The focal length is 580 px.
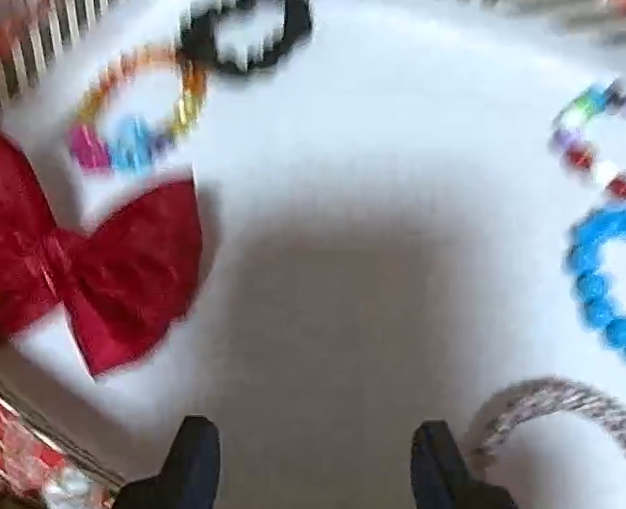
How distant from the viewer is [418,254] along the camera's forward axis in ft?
0.603

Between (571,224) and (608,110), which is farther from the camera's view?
(608,110)

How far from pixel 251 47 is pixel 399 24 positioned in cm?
6.7

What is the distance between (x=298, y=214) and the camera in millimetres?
199

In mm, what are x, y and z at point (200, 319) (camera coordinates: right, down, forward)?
(-37, 21, 184)

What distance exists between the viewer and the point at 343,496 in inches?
5.85

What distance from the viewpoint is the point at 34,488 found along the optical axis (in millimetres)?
163

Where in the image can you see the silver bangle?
(580, 471)

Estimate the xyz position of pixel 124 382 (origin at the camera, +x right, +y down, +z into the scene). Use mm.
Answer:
(-61, 41, 177)

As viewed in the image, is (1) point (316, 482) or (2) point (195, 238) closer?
(1) point (316, 482)

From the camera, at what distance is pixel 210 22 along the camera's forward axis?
0.819 feet

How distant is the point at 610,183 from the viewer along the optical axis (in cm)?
18.4

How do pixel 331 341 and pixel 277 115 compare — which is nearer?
pixel 331 341

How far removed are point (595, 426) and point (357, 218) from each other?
102 millimetres

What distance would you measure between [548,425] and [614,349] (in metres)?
0.033

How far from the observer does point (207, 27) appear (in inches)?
9.73

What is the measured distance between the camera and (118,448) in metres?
0.165

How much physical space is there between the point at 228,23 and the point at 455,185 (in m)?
0.142
